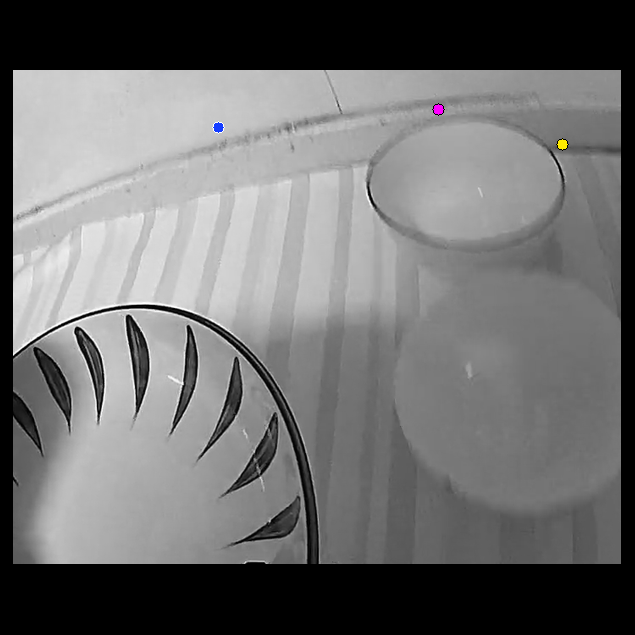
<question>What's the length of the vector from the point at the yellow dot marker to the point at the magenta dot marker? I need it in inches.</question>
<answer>They're about 3.8 in apart.</answer>
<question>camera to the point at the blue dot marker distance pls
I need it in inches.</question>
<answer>Roughly 15.6 in from the viewpoint.</answer>
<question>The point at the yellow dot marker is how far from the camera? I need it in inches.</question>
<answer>13.9 in.</answer>
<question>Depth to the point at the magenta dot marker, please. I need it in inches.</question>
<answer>The camera is 14.0 in from the point at the magenta dot marker.</answer>
